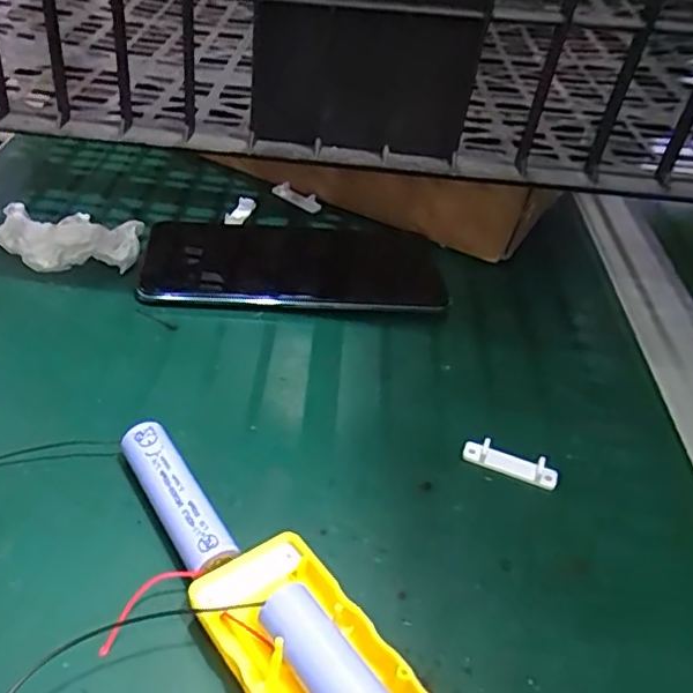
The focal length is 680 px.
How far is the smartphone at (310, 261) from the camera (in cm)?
37.9
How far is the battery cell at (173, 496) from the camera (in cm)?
25.0
